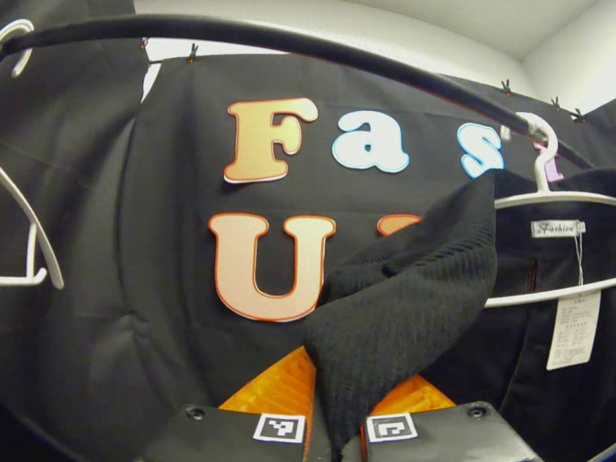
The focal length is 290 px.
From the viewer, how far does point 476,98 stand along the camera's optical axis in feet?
0.577

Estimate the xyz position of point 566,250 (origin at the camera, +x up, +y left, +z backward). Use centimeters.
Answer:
(-2.7, -22.4, -17.5)

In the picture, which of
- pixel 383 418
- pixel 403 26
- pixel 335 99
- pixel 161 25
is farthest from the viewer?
pixel 403 26

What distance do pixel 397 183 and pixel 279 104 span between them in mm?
487

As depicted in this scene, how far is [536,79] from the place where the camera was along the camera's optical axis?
152.3cm

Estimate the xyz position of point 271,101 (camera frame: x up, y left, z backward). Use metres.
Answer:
(0.485, 0.131, -0.863)

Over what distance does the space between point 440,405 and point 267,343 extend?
714 millimetres

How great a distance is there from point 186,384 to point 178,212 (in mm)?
595

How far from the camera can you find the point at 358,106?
86.5 centimetres

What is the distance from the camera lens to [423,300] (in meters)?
0.119

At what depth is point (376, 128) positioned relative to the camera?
0.831m

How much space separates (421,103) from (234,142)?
0.657m

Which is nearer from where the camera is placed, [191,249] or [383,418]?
[383,418]

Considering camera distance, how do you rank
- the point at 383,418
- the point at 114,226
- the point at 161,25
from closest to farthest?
the point at 383,418 < the point at 161,25 < the point at 114,226

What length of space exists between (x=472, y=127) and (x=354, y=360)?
1.007 metres

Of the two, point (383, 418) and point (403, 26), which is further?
point (403, 26)

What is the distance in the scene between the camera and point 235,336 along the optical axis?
725mm

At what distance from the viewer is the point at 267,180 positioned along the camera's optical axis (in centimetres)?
79.2

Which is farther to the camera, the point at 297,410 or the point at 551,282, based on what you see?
the point at 551,282

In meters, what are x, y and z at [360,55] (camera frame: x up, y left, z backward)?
(0.121, -0.030, -0.141)

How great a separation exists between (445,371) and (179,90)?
1.144 m

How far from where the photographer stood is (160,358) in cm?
67.8

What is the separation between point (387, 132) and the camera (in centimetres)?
82.5
